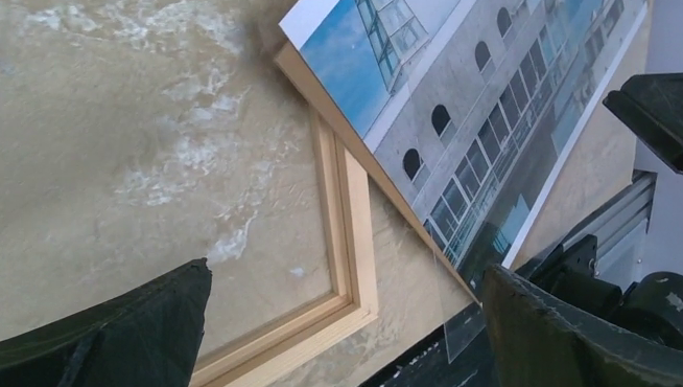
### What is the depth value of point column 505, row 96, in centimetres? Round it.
34 cm

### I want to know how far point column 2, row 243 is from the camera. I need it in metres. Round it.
0.17 m

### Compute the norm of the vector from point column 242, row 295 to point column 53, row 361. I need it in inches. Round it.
7 in

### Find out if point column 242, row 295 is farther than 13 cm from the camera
yes

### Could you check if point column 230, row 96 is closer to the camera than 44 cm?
yes

